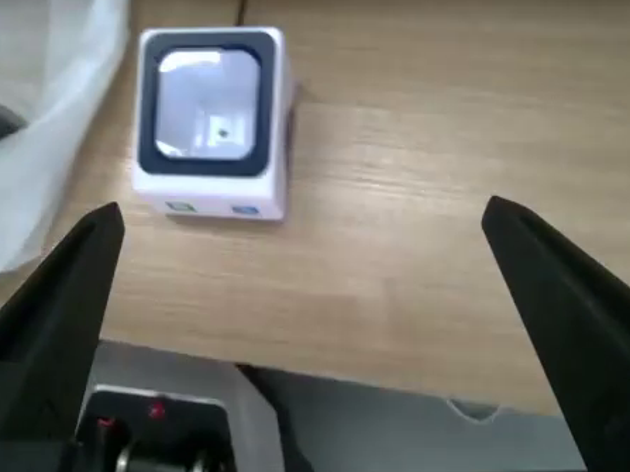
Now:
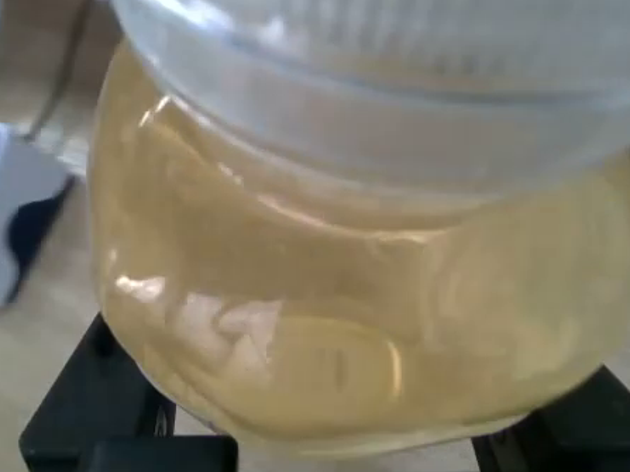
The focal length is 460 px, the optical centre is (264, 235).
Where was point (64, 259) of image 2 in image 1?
[319, 159]
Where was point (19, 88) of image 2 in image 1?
[167, 2]
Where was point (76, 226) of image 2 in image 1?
[317, 125]
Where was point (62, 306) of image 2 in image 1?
[341, 201]
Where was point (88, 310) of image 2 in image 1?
[370, 197]
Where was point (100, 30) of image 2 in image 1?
out of view
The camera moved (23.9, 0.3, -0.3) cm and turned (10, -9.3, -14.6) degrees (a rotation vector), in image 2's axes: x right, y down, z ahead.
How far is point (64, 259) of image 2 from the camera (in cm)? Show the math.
In image 1: (319, 159)
Lens distortion: small
Corrected for the turn = (319, 159) rotated by (-10, 9.3, 14.6) degrees = (403, 264)
Shift in x = 403 − 64 = 339 px
Pixels from centre = 403 − 264 = 139 px
Depth = (focal length × move right − pixels from centre × move ahead) ÷ shift = (460 × 23.9 − 139 × (-0.3)) ÷ 339 = (10994 − (-41.7)) ÷ 339 = 11035.7 ÷ 339 = 32.6 cm
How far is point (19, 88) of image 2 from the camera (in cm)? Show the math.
In image 1: (167, 2)
Lens distortion: small
Corrected for the turn = (167, 2) rotated by (-10, 9.3, 14.6) degrees = (293, 91)
Shift in x = 293 − 19 = 274 px
Pixels from centre = 293 − 264 = 29 px
Depth = (focal length × move right − pixels from centre × move ahead) ÷ shift = (460 × 23.9 − 29 × (-0.3)) ÷ 274 = (10994 − (-8.7)) ÷ 274 = 11002.7 ÷ 274 = 40.2 cm
